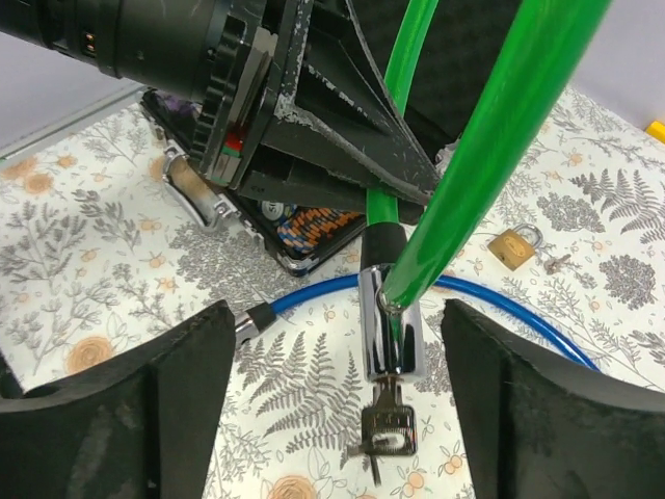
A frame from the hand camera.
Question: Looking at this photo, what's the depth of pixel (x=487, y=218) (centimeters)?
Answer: Approximately 48.4 cm.

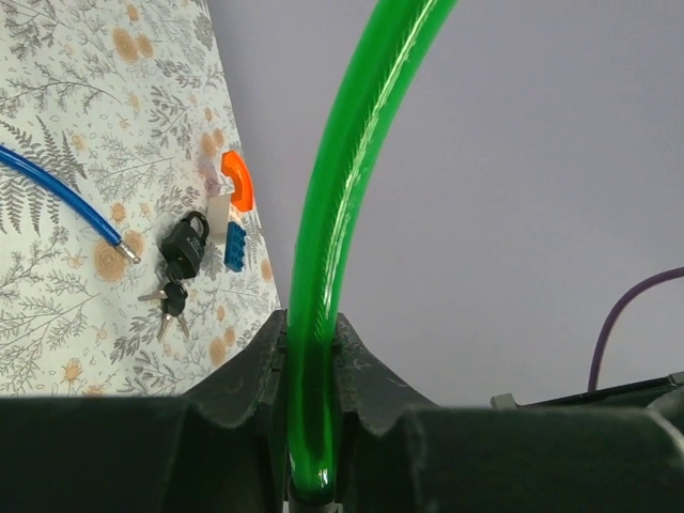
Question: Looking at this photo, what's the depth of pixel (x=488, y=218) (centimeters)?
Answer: Approximately 75.6 cm.

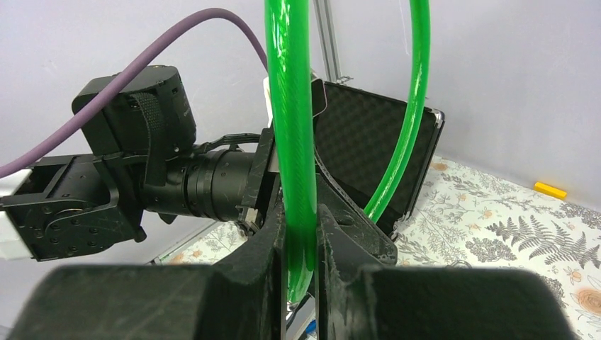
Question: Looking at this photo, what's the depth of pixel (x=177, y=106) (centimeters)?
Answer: Approximately 21.4 cm.

